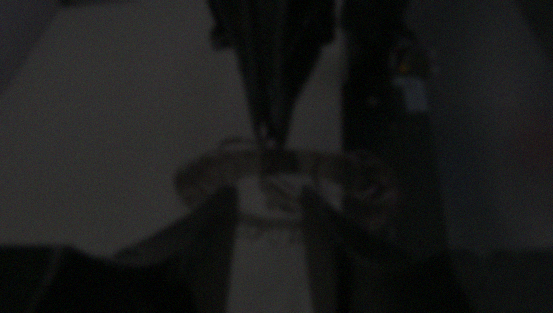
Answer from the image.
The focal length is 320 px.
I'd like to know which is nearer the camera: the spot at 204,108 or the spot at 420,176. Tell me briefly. The spot at 420,176, I think.
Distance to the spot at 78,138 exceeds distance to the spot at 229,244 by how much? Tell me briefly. Looks like 390 mm.
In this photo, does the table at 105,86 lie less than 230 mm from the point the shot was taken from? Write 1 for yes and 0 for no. 0
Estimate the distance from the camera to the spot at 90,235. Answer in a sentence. It's about 429 mm away.
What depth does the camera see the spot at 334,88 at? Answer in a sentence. It's 510 mm away.
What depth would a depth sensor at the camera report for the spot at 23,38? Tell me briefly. About 650 mm.
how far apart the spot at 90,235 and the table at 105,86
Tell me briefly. Estimated: 280 mm.
